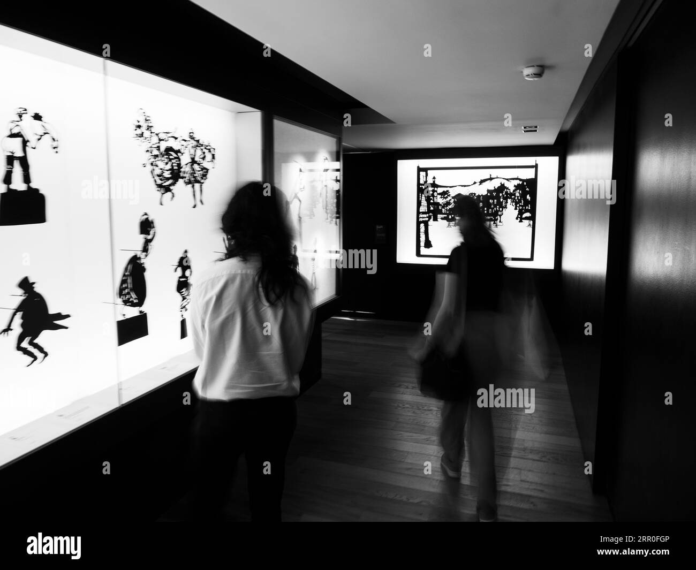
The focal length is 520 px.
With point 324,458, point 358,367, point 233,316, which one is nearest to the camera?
point 233,316

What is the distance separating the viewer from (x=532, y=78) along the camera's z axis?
336 cm

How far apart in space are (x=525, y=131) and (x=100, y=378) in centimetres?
523

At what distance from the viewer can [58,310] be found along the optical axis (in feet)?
6.93

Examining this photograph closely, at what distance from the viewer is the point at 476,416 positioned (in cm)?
282

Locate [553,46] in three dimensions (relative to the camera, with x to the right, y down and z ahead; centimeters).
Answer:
(109, -126, 277)

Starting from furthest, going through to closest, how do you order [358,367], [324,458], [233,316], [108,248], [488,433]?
[358,367] → [324,458] → [488,433] → [108,248] → [233,316]

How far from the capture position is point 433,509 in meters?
3.02

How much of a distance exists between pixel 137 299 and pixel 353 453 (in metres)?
1.95

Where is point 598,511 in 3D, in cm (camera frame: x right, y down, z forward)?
(143, 129, 298)

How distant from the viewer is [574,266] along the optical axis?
16.6 feet

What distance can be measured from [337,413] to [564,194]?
14.1 ft

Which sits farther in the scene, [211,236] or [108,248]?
[211,236]

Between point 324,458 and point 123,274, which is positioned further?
point 324,458

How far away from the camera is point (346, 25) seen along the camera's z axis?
244 cm

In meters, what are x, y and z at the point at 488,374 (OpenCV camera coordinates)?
(0.73, 0.47, 2.74)

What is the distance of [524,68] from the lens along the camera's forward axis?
321cm

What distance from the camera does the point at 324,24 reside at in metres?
2.43

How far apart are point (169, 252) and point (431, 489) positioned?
6.92 feet

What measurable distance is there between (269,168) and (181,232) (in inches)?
34.1

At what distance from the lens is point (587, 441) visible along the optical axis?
11.7 ft

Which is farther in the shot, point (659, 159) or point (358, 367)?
point (358, 367)

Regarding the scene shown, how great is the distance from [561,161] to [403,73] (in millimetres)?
4715
